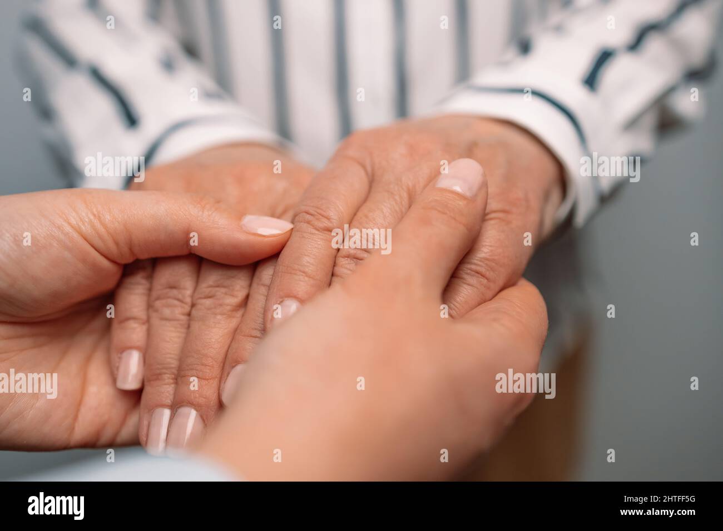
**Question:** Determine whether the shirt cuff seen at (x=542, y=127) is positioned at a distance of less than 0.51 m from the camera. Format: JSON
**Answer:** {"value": true}

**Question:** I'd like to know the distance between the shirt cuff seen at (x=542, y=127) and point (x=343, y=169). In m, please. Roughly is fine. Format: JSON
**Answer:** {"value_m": 0.10}

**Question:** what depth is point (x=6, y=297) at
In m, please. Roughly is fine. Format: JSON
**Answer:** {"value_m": 0.34}

